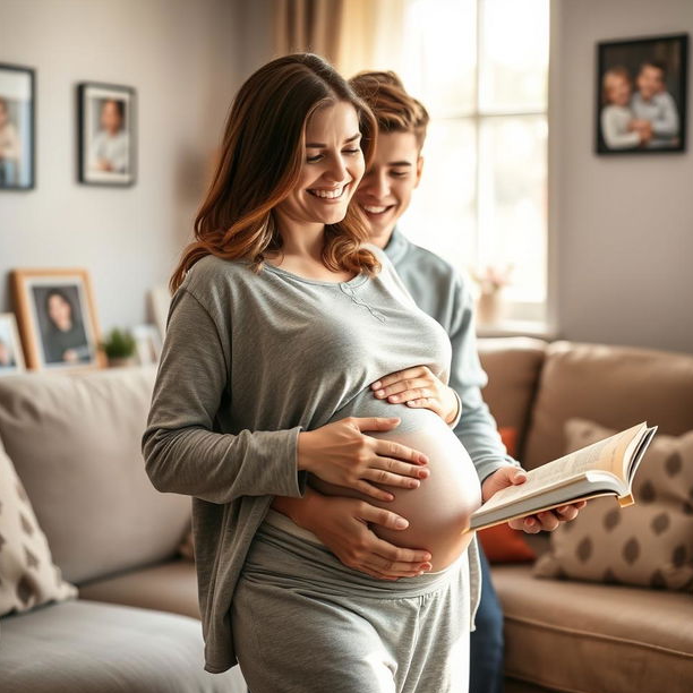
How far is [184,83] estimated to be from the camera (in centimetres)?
440

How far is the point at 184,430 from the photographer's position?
4.42 feet

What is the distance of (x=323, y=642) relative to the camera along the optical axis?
131 cm

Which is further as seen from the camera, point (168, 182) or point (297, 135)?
point (168, 182)

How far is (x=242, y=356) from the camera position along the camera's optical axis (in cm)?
137

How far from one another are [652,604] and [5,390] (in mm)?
1673

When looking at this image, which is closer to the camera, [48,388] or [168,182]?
[48,388]

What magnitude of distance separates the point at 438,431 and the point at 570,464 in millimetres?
199

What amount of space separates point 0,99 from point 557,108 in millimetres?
2021

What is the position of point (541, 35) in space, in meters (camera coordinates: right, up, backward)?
(0.76, 1.22, -4.07)

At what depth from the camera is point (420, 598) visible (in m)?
1.43

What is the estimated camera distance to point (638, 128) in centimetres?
371

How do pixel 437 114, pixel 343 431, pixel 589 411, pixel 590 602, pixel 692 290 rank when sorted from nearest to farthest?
pixel 343 431 < pixel 590 602 < pixel 589 411 < pixel 692 290 < pixel 437 114

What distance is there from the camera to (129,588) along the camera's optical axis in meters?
2.62

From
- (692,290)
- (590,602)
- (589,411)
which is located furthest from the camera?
(692,290)

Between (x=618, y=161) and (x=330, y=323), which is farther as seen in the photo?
(x=618, y=161)

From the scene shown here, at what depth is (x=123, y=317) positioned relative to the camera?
4.21 meters

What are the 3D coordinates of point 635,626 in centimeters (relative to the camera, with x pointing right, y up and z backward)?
(67, -65, -240)

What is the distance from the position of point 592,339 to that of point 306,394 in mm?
2745

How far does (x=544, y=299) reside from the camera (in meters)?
4.18

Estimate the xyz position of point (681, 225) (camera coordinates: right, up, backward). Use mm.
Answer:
(1180, 425, -3668)

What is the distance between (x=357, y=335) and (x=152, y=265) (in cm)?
306

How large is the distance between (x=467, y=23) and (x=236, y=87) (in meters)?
1.10
